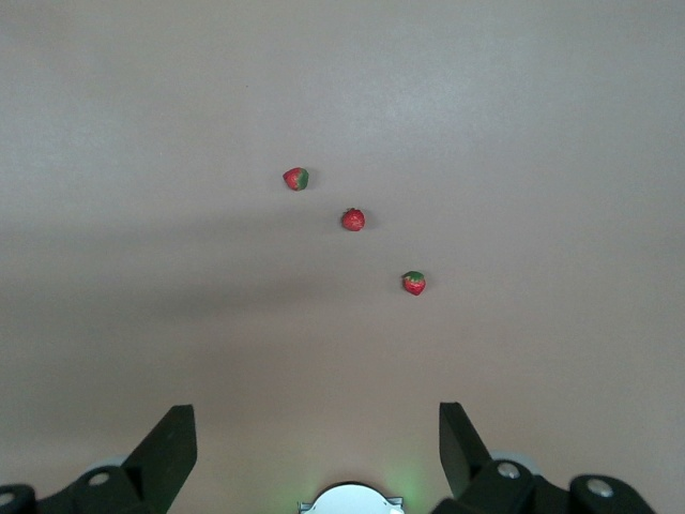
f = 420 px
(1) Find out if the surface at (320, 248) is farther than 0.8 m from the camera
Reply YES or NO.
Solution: NO
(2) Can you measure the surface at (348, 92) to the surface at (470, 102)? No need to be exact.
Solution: 0.17 m
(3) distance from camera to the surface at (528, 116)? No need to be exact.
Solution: 0.58 m
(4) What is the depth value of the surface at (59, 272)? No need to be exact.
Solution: 0.65 m
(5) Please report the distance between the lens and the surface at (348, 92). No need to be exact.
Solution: 0.57 m
